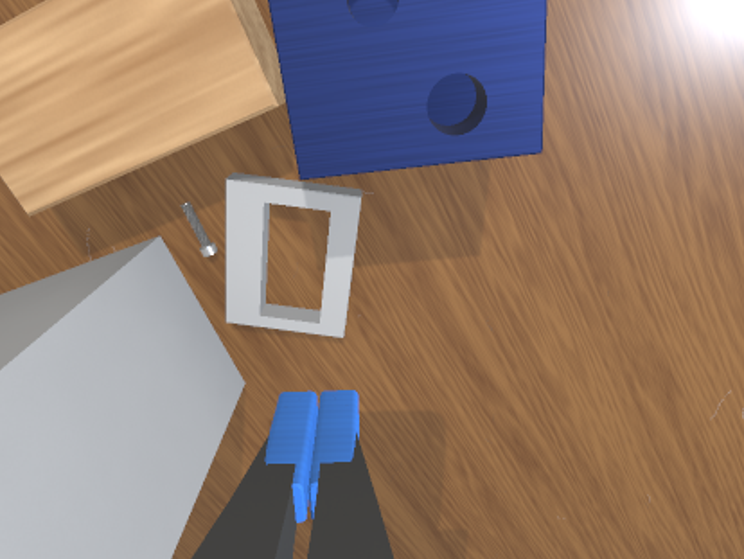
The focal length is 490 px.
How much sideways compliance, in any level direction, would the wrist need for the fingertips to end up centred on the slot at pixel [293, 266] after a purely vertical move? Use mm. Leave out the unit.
22
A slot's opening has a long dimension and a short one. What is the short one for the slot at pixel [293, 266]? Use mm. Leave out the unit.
25
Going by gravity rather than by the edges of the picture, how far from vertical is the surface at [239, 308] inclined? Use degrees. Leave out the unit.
90
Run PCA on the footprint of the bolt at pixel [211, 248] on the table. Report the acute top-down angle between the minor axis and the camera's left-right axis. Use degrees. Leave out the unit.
23
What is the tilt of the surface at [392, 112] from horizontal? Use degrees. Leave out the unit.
0
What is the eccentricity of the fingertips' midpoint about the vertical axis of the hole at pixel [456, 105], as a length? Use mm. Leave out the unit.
83
